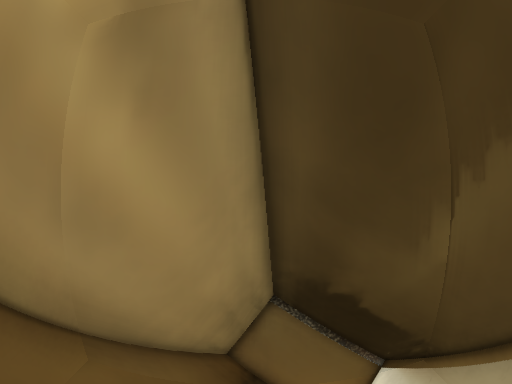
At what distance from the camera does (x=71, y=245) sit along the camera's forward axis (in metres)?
0.097

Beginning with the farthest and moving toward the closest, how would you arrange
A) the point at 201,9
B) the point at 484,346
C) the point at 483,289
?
the point at 484,346, the point at 483,289, the point at 201,9

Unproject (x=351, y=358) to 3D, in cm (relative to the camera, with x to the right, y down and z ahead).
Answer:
(23.6, 41.1, 48.6)

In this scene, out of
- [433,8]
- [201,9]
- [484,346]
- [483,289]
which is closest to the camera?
[433,8]

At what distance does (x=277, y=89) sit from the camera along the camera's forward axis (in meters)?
0.151

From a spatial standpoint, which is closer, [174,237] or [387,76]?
[387,76]

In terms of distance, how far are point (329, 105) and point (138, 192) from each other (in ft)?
0.387

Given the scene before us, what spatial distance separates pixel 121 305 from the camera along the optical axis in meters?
0.145

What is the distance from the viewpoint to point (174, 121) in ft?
0.398

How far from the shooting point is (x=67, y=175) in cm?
8.3

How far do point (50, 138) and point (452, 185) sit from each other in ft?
0.643

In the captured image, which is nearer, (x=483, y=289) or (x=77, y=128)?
(x=77, y=128)

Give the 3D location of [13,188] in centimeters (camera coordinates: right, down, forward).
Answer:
(-9.3, -0.1, 6.3)

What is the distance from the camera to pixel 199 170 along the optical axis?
157 millimetres

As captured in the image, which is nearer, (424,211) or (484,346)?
(424,211)

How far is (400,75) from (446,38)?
31 mm

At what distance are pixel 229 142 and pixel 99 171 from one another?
9.3cm

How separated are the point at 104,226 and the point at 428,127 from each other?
0.173 m

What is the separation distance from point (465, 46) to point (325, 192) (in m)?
0.148

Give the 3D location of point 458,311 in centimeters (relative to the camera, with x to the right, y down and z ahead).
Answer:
(20.6, 12.2, 17.3)

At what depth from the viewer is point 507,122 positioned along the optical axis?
0.068 m

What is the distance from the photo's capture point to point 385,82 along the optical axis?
103mm

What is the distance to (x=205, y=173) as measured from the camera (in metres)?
0.164
